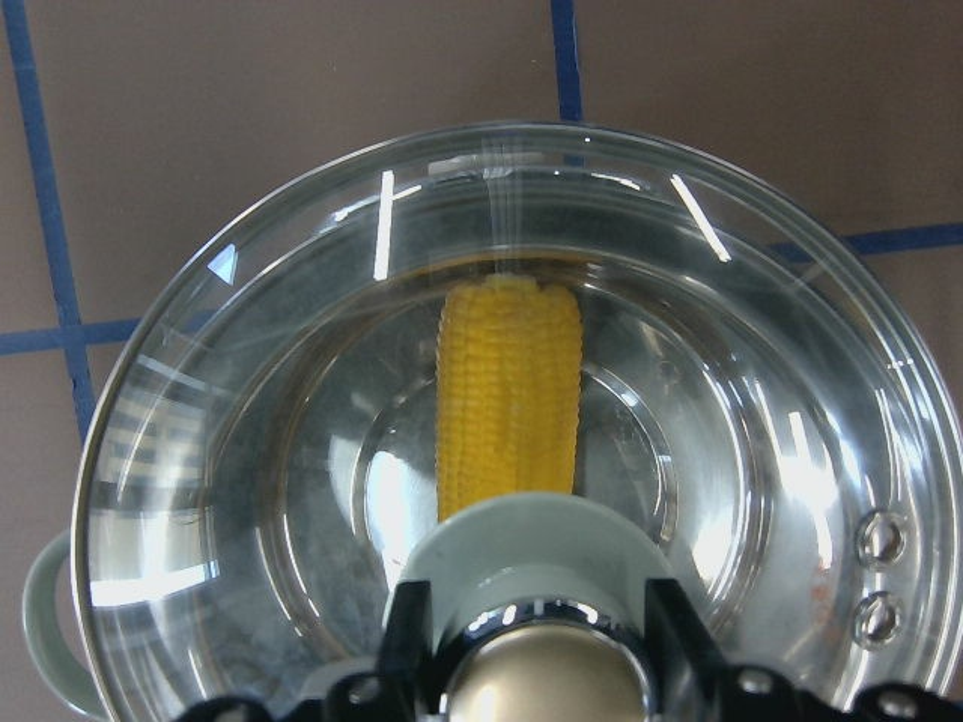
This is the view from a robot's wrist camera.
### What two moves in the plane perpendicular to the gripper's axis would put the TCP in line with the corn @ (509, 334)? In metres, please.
left by 0.004 m / up by 0.061 m

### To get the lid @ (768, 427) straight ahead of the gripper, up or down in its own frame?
up

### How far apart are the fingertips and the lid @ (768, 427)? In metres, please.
0.131 m

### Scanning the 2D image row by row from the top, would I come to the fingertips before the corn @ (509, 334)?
no

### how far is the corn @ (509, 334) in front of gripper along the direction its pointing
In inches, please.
2.9 in

